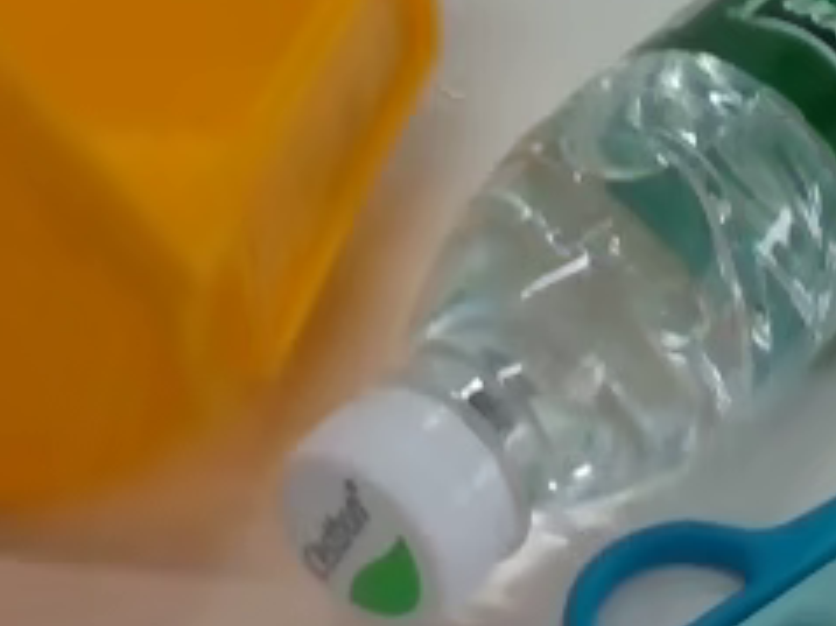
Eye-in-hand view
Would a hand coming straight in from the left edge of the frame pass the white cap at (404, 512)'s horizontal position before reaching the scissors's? Yes.
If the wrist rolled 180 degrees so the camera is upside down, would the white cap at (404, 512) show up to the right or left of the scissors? Right.
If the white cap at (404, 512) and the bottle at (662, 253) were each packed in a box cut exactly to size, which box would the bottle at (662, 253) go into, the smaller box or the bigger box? The bigger box.
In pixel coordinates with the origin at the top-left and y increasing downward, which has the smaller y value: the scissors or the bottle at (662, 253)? The bottle.
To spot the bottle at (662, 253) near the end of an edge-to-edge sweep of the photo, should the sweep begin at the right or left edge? Left.
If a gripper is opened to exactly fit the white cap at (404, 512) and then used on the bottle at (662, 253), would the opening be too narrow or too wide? Too narrow.
